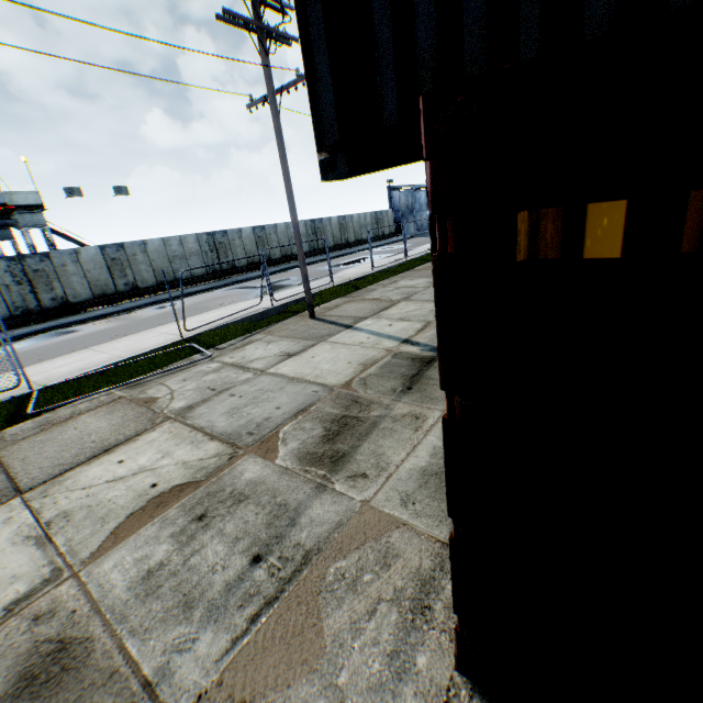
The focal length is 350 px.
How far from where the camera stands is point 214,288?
75.5 feet

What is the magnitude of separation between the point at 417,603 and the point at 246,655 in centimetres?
124

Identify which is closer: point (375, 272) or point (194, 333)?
point (194, 333)

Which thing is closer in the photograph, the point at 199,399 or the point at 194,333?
the point at 199,399

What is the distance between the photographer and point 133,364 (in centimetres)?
925

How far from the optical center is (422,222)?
166 feet

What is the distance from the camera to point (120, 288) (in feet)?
70.1

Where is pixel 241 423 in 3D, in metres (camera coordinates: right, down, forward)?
(-1.71, 1.12, 5.45)

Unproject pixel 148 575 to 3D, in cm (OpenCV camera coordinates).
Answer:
(-180, 199, 312)

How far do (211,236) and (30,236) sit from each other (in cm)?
1044

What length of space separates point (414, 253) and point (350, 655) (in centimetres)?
2439

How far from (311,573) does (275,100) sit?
1052 centimetres

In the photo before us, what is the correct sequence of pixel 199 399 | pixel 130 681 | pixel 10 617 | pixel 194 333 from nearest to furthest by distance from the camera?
pixel 130 681 < pixel 10 617 < pixel 199 399 < pixel 194 333

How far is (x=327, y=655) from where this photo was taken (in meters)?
2.35

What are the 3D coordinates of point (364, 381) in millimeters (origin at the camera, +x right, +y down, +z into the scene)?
(224, 536, 6234)

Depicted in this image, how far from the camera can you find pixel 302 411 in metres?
5.54

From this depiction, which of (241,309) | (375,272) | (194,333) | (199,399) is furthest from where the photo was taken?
(375,272)

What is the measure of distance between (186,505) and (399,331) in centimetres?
604

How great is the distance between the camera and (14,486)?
4.71 meters

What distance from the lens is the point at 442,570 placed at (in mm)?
2785

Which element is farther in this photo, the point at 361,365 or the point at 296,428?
the point at 361,365

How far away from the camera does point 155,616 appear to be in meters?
2.76

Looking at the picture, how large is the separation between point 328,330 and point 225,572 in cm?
705
